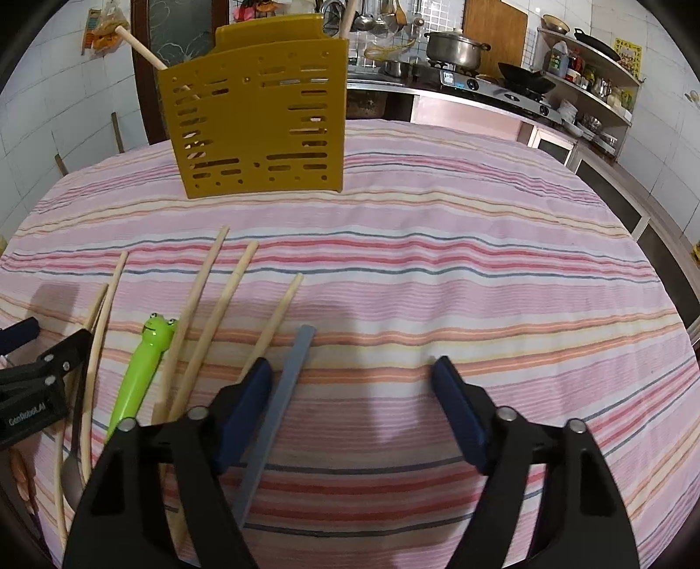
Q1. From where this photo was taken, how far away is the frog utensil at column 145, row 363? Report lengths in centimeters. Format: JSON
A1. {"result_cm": 10.3}

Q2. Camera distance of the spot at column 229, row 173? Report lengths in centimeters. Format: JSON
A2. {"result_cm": 20.3}

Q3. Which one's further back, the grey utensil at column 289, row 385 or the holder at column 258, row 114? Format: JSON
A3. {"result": "holder"}

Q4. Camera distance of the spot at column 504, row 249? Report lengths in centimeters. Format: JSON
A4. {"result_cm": 17.9}

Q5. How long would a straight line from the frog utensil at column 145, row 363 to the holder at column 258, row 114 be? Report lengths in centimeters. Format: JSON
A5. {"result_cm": 18.5}

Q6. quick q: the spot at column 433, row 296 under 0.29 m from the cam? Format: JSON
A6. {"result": true}

